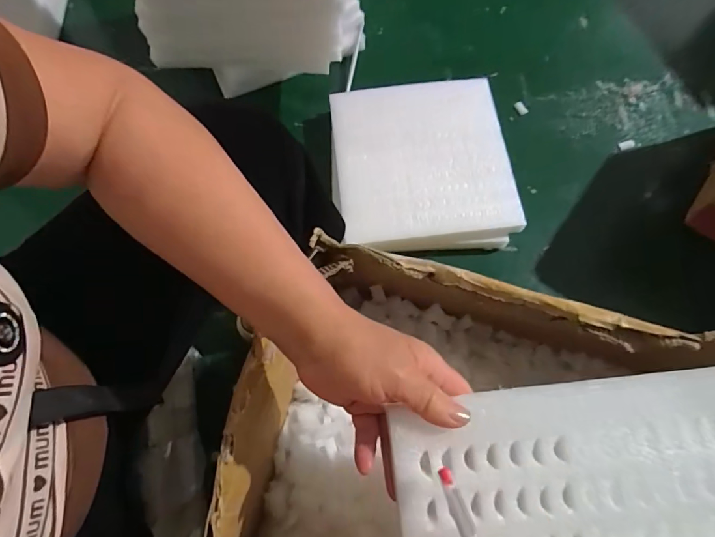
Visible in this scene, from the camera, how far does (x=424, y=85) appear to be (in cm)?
85.3

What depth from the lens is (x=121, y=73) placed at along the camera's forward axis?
276 millimetres

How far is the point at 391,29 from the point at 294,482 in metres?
1.042

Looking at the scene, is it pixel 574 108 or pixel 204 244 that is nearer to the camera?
pixel 204 244

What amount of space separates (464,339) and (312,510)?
0.898 ft

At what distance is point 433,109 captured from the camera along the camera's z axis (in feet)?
2.749

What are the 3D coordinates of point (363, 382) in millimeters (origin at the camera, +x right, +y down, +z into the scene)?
(3, 70, 256)

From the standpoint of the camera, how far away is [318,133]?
905mm

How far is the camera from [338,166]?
2.663 ft

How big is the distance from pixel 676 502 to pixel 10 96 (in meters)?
0.455

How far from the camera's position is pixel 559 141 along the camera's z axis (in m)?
0.887

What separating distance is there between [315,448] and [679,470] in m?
0.287

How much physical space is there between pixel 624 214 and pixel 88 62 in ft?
3.313

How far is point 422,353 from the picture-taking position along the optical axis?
0.924 ft

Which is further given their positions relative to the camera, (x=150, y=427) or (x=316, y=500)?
(x=150, y=427)

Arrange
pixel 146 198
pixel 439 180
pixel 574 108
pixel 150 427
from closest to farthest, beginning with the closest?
pixel 146 198 → pixel 150 427 → pixel 439 180 → pixel 574 108

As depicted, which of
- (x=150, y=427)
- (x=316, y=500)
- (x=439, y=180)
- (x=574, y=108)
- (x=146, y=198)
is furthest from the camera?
(x=574, y=108)

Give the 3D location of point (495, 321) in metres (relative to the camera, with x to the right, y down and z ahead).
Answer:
(0.179, 0.069, 0.535)

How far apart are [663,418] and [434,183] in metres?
0.576

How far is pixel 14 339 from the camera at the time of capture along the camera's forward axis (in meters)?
0.223

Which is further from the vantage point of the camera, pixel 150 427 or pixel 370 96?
pixel 370 96

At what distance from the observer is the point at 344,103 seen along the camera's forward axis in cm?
84.1

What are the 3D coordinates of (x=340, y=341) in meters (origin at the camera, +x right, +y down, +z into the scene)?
(-0.011, 0.046, 0.262)
